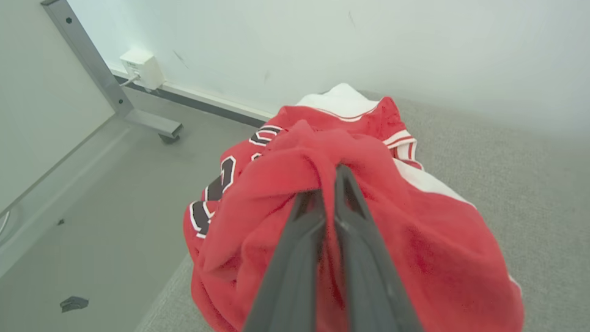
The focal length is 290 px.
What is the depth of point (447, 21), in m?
0.443
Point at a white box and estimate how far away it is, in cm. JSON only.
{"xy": [140, 67], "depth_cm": 75.3}
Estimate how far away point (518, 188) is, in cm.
28.0
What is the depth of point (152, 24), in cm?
67.0
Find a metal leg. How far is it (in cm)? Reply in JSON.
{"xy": [90, 61], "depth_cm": 66.1}
